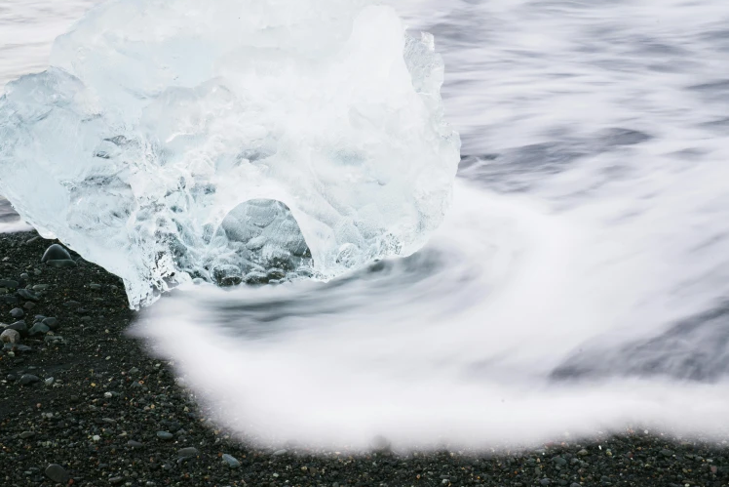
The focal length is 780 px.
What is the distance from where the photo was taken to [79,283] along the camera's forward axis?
132 inches

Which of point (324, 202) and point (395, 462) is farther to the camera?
point (324, 202)

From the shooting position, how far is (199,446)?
2.48 metres

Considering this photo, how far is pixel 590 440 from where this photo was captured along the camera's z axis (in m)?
2.53

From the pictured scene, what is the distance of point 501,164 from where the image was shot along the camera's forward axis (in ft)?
16.4

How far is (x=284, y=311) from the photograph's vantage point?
333 cm

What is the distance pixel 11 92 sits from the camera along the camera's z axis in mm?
3105

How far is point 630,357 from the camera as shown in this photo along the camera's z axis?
3.01 meters

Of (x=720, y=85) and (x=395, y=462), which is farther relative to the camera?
(x=720, y=85)

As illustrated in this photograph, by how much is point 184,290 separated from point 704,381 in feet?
6.97

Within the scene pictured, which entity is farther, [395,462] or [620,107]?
[620,107]

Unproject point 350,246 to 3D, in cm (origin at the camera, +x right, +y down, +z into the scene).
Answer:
(-6, 1, 332)

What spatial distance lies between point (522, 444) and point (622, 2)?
759 centimetres

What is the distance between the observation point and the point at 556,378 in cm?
292

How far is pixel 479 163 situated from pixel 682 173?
4.02 feet

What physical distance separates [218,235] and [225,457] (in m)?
1.21

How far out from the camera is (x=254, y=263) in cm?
349

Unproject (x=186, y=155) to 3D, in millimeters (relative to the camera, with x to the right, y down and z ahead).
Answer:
(-708, -349, 3113)

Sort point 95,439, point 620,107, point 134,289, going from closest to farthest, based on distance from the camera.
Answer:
point 95,439 → point 134,289 → point 620,107

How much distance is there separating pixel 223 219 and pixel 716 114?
13.2 feet

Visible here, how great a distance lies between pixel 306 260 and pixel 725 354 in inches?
69.3

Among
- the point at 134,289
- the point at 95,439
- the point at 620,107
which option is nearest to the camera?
the point at 95,439

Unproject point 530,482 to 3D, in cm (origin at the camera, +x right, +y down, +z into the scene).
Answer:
(50, 72, 234)
